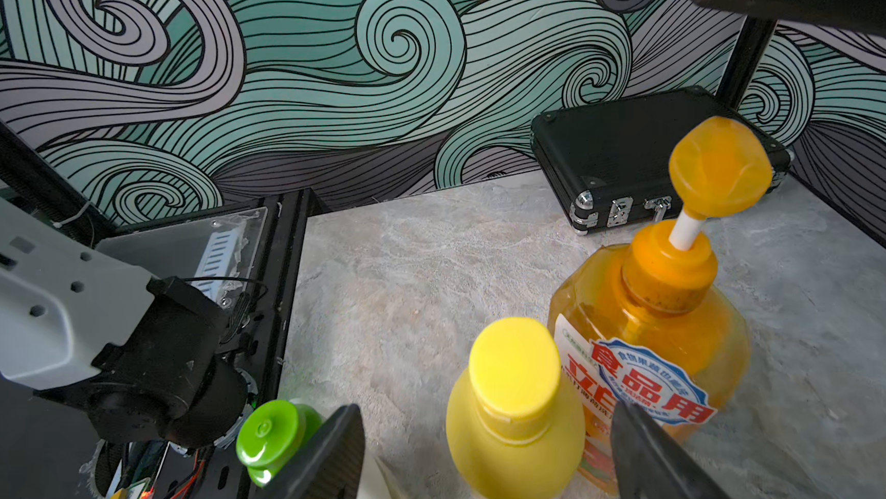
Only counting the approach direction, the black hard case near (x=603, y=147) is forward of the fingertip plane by 16 inches.
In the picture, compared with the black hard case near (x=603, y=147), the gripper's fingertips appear lower.
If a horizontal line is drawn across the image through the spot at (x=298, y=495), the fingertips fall above it.
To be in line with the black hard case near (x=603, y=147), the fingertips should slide 6 inches right.
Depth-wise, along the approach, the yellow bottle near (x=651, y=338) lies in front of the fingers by 2 inches.
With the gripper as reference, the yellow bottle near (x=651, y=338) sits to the right.
